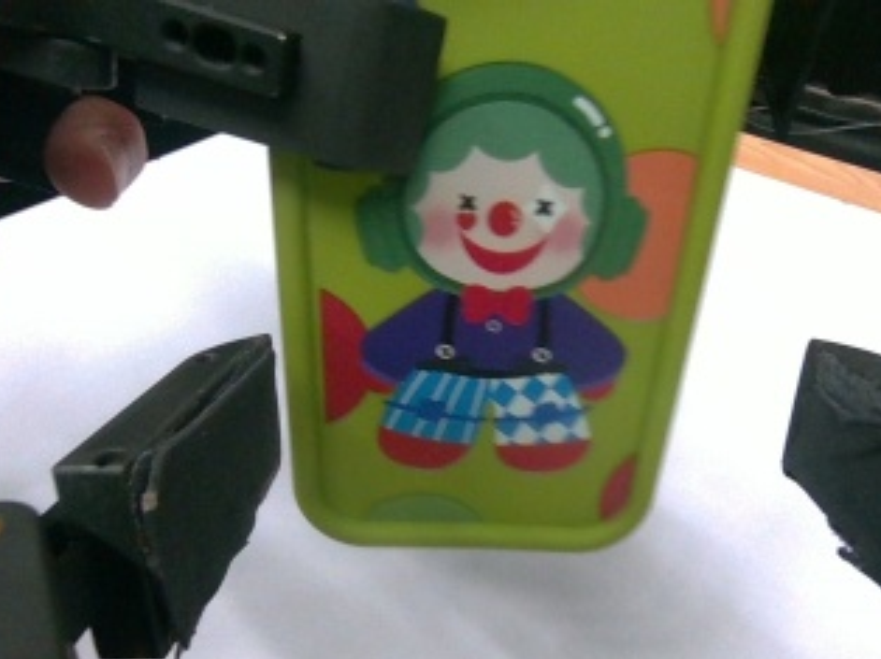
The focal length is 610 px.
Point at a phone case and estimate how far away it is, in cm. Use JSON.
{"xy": [489, 279], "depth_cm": 9.6}
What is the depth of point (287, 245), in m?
0.098
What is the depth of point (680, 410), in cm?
26.6
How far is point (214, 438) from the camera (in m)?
0.074
